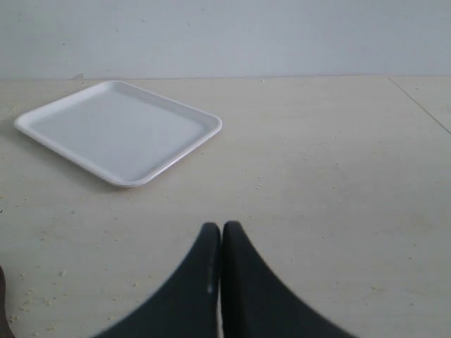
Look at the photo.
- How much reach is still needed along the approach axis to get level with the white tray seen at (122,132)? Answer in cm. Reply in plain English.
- Approx. 38.2 cm.
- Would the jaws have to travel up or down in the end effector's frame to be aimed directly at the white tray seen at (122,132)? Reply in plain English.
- Move down.
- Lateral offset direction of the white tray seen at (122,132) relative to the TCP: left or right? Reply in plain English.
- Left for the white tray seen at (122,132).
